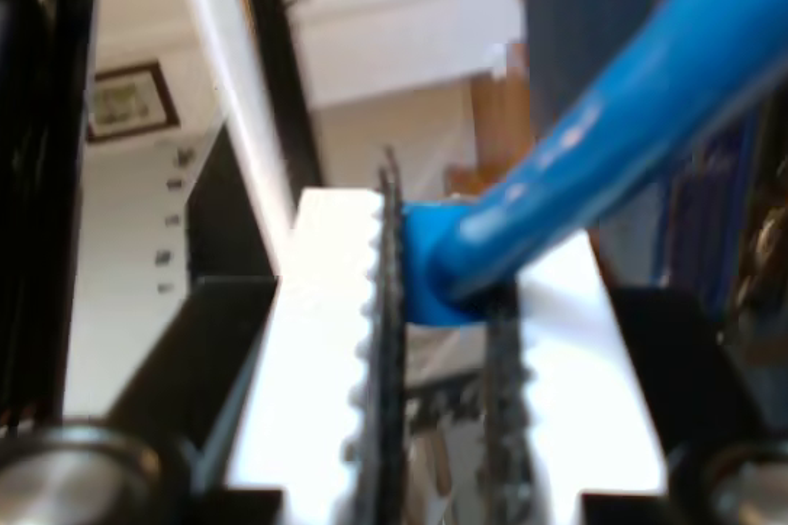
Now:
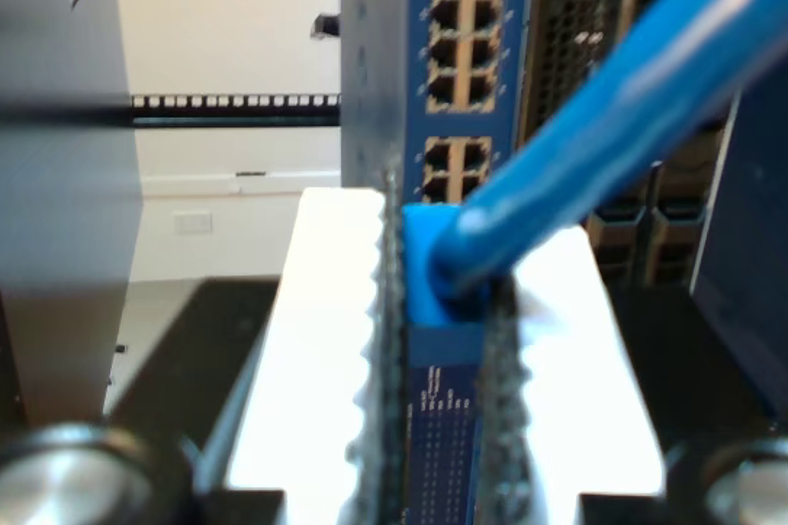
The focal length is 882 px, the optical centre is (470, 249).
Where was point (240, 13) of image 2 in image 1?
out of view
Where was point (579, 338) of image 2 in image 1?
moved
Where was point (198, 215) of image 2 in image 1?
hidden
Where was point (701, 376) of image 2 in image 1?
on the gripper
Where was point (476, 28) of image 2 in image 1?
out of view
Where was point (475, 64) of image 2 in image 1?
out of view
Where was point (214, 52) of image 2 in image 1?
out of view
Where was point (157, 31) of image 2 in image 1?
out of view
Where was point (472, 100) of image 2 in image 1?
out of view
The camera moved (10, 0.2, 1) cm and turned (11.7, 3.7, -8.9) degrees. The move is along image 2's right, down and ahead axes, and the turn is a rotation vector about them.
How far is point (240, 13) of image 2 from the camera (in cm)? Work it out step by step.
Match in image 1: out of view, so can't triangulate
Estimated depth: about 287.6 cm
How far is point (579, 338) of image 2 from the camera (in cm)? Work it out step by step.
Match in image 1: it moved, so can't triangulate
Estimated depth: about 8.7 cm
